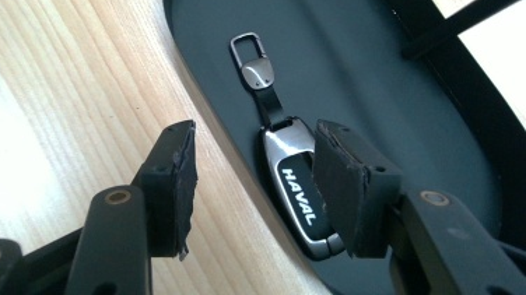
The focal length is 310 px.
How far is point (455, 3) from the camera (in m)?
0.224
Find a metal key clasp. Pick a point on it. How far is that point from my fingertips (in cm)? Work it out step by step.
Where the fingertips would meet: pixel (252, 144), depth ≈ 11.2 cm
Metal key clasp: pixel (256, 72), depth ≈ 20.7 cm
Forward = object depth - fingertip depth = 20.7 - 11.2 = 9.5 cm
Right of the fingertips ≈ 1.0 cm
Down from the fingertips ≈ -4.4 cm
Distance = √(forward² + right² + down²) = √(9.5² + 1.0² + (-4.4)²) = 10.5 cm
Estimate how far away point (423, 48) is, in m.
0.199
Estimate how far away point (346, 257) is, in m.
0.194
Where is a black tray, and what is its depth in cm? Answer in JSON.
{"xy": [335, 13], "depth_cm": 22.0}
